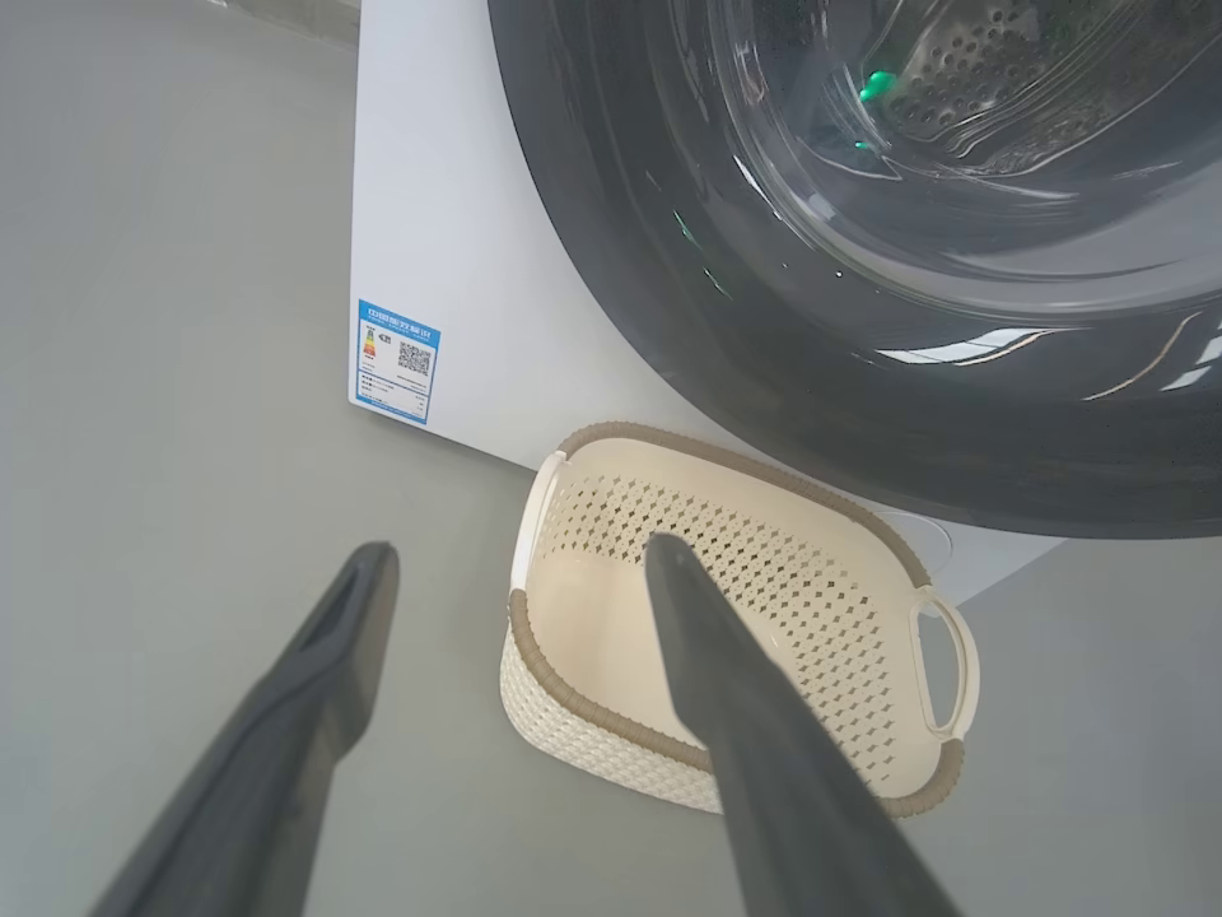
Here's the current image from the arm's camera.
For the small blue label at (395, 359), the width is 6.4 cm.
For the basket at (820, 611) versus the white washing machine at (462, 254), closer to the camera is the white washing machine.
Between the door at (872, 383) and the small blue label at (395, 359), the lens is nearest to the door.
